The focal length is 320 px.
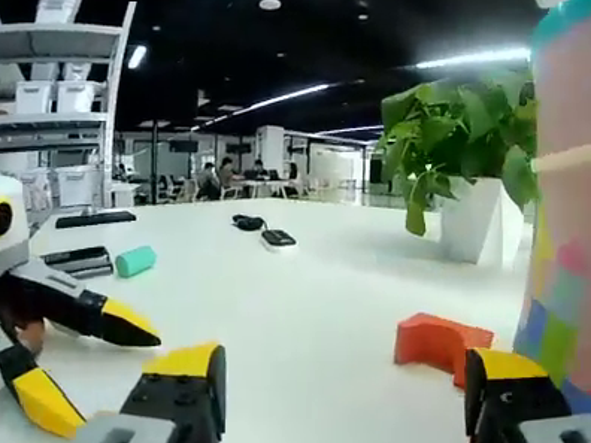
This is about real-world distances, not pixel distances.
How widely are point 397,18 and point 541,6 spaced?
5.189 ft

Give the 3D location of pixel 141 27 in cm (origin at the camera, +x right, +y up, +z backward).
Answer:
(-193.1, 225.7, -289.0)

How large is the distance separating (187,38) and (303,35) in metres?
1.49

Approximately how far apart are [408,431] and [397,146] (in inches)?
15.13

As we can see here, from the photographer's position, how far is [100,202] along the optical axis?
71.18 inches

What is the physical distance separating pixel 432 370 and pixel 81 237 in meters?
0.72

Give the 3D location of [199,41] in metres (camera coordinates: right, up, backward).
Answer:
(-1.311, 2.291, -3.433)

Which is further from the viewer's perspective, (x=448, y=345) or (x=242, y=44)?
(x=242, y=44)

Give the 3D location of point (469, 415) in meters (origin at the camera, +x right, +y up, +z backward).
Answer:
(0.054, -0.065, -0.076)

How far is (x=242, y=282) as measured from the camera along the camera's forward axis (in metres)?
0.36

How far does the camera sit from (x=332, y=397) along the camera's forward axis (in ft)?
0.53

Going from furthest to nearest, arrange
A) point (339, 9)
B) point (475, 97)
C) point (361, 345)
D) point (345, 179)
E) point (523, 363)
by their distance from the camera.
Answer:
point (345, 179)
point (339, 9)
point (475, 97)
point (361, 345)
point (523, 363)

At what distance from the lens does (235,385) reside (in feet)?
0.56

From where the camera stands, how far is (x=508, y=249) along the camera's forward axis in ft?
1.30

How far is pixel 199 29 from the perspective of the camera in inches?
123.49

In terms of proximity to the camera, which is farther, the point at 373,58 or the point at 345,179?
the point at 345,179

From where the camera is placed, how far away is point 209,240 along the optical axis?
597mm

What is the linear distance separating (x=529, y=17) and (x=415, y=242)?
129.66 inches

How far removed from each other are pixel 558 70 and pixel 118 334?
0.29 m

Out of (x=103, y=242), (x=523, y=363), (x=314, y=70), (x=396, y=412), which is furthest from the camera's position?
(x=314, y=70)

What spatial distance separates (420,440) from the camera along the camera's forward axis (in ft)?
0.38

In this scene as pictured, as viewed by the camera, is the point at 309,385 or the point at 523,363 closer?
the point at 523,363

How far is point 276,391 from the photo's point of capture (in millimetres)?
168
